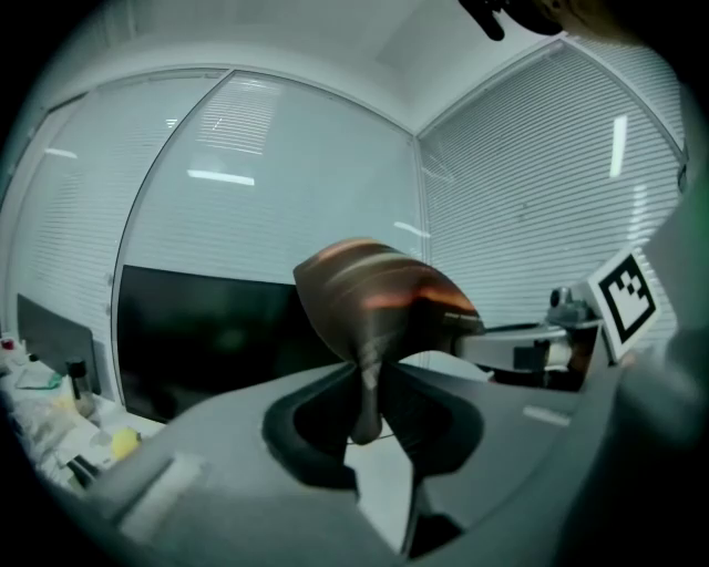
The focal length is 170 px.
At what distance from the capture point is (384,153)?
2.476 feet

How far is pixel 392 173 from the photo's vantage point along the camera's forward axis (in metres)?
0.765

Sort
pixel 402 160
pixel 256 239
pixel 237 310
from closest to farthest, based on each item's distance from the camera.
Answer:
pixel 237 310
pixel 256 239
pixel 402 160

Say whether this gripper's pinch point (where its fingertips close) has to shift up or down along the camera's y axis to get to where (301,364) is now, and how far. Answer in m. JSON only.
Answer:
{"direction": "down", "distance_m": 0.133}

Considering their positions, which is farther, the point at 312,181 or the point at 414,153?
the point at 414,153

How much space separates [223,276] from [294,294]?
0.882 ft

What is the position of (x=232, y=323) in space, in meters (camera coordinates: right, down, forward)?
(-0.262, 0.085, 0.291)

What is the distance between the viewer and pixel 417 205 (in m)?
0.829

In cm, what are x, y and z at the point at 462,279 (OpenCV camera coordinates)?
(41.9, -1.2, 61.8)

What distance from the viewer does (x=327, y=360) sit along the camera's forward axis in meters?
0.372

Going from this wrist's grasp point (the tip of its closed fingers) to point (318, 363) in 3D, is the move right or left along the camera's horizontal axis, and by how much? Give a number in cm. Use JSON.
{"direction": "left", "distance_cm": 10.3}

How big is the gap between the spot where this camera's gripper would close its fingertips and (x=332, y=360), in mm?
309

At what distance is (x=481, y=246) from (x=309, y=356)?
689 millimetres

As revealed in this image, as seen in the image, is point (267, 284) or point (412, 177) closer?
point (267, 284)

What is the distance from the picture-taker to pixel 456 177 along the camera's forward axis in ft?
2.118

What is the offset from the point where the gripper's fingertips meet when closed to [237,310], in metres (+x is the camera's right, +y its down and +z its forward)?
(-0.260, 0.005, 0.189)

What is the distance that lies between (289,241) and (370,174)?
1.626 ft

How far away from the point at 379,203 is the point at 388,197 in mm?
71

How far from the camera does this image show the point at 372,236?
676 millimetres

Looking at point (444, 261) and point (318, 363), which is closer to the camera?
point (318, 363)

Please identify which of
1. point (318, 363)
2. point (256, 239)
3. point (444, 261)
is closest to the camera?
point (318, 363)

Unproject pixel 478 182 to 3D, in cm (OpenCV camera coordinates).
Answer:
(49.9, -42.4, 55.5)

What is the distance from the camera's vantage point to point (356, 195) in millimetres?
651

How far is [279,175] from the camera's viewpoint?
50.5 centimetres

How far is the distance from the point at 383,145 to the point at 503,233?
0.742 meters

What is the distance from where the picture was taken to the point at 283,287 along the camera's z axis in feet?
1.137

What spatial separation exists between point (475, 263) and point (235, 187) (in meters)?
0.904
